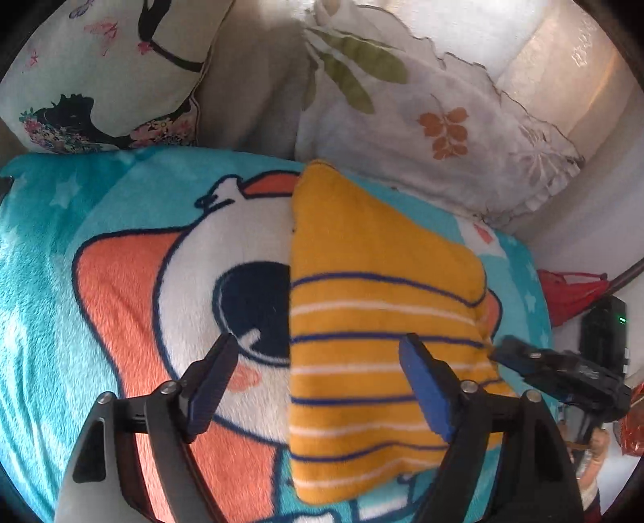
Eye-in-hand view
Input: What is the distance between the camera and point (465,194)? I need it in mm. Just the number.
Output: 323
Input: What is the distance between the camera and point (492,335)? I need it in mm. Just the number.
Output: 281
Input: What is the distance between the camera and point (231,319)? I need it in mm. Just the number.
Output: 184
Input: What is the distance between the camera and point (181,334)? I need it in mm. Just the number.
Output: 168
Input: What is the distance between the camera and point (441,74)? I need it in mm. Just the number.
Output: 173
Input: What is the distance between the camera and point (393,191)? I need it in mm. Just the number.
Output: 333
